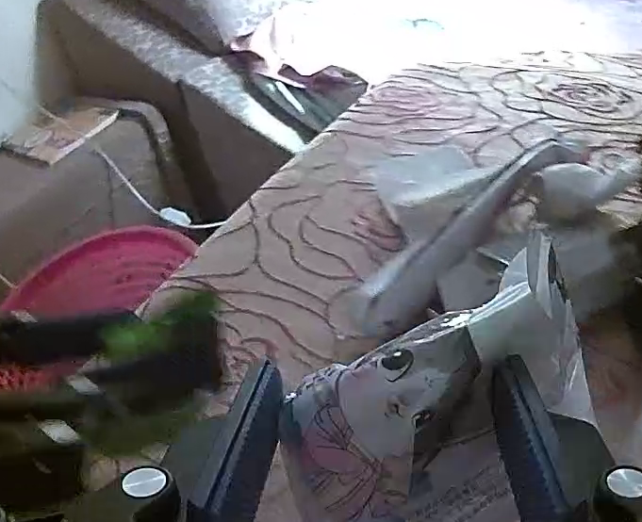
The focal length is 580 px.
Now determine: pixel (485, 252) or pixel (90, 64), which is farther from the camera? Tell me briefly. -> The more distant is pixel (90, 64).
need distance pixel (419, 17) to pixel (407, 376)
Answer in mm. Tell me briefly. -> Straight line: 1041 millimeters.
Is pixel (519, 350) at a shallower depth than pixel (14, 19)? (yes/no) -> yes
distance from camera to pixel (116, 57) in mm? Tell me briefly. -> 1094 millimeters.
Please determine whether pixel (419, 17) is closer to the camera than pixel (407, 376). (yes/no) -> no
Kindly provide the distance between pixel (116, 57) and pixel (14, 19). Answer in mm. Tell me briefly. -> Straight line: 294 millimeters.
